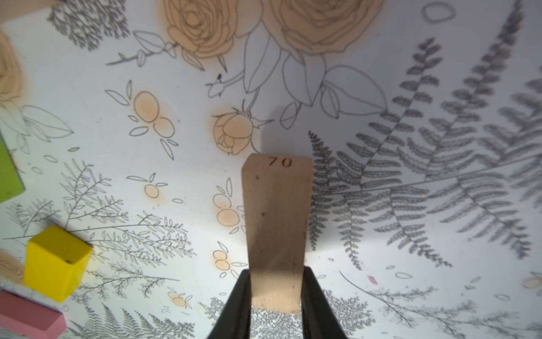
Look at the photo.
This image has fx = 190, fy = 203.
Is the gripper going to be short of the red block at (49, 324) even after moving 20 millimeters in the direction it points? yes
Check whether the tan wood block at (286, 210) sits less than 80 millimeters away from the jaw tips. yes
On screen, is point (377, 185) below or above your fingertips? above
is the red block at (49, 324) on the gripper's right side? no
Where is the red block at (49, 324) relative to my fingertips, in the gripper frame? left by 210 millimeters, down by 110 millimeters, forward by 34 millimeters
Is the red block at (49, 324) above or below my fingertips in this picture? below
